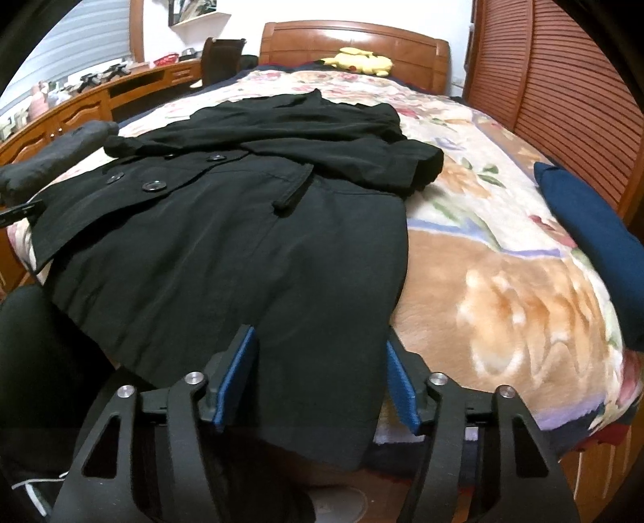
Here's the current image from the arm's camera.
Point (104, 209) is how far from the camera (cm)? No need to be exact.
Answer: 14 cm.
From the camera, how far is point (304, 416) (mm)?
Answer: 93 mm.
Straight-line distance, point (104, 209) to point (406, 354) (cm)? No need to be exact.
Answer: 23 cm.
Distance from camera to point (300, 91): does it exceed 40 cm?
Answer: Yes.
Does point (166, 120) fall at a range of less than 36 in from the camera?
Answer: Yes.
